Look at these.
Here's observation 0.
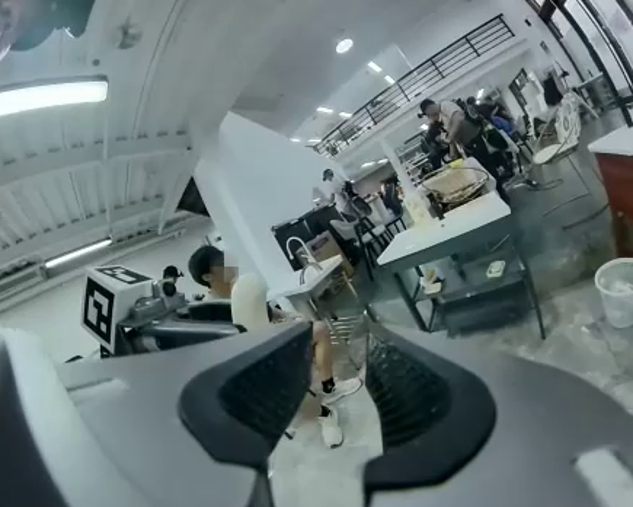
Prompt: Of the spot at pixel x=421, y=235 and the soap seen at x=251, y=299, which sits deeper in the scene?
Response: spot at pixel x=421, y=235

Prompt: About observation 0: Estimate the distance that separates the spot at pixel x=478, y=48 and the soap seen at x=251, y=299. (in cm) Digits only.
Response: 757

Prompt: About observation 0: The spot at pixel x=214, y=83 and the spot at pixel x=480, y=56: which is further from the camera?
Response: spot at pixel x=480, y=56

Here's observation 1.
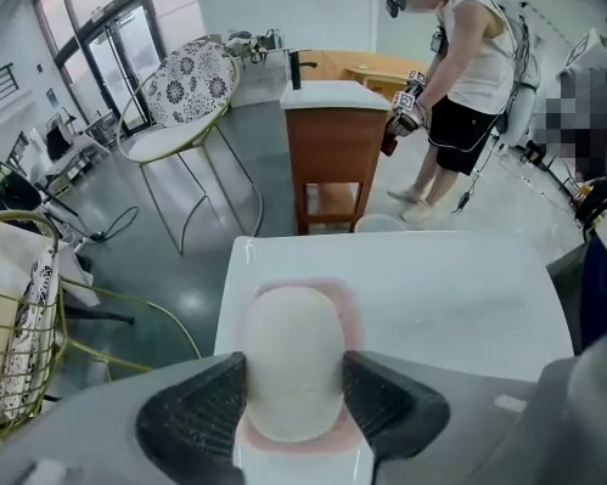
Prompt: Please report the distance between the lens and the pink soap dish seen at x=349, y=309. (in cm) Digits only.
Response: 15

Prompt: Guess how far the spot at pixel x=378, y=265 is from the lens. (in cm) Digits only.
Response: 17

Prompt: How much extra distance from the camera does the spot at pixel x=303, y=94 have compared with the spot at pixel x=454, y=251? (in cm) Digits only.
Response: 48

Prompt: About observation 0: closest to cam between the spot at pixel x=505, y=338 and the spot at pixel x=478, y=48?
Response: spot at pixel x=505, y=338

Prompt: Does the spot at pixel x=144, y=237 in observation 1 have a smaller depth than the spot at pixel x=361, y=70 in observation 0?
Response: yes

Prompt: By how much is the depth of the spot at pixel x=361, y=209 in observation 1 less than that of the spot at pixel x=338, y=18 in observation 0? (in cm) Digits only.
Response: 242

